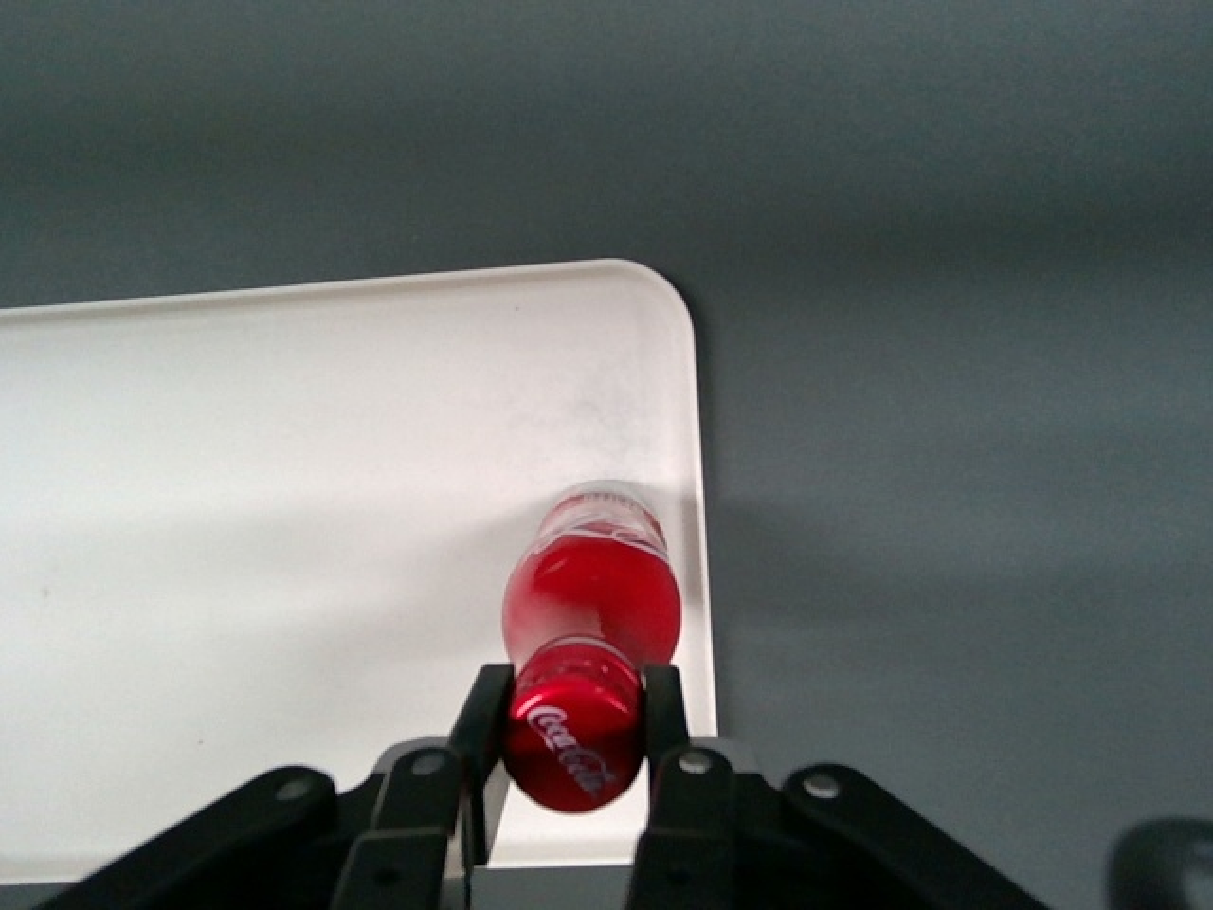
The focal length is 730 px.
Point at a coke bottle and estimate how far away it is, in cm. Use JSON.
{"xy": [586, 637], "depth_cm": 14.0}
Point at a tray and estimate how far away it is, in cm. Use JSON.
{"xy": [285, 476], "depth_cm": 32.3}
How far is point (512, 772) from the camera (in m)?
0.130
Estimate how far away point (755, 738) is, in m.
0.328
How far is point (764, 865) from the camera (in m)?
0.097
